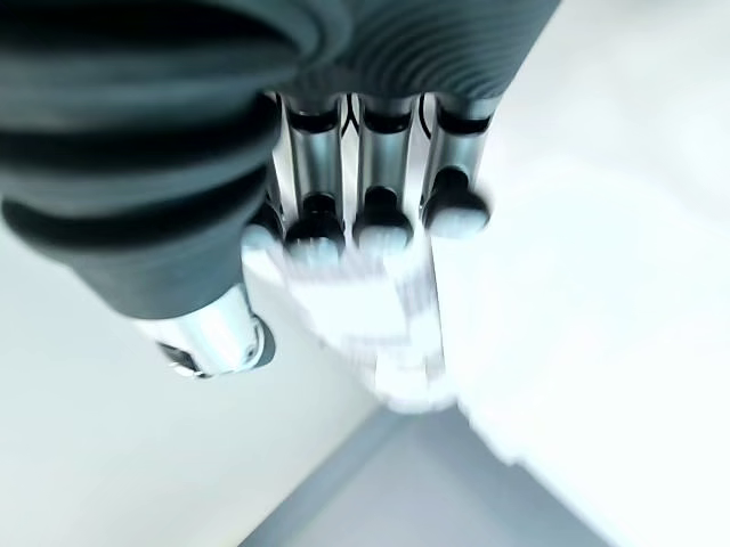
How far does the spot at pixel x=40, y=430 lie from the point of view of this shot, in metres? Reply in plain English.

The spot at pixel x=40, y=430 is at a depth of 0.731 m.

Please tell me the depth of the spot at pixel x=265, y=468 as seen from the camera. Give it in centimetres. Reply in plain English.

Looking through the camera, the spot at pixel x=265, y=468 is about 100.5 cm away.

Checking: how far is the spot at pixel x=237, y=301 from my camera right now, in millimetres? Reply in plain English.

Seen from the camera, the spot at pixel x=237, y=301 lies at a depth of 131 mm.

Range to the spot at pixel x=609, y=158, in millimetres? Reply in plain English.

The range from the camera to the spot at pixel x=609, y=158 is 252 mm.

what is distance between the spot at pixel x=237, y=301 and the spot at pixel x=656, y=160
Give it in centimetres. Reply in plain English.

The distance from the spot at pixel x=237, y=301 to the spot at pixel x=656, y=160 is 28.9 cm.

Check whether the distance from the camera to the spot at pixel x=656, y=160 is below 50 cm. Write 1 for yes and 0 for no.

1

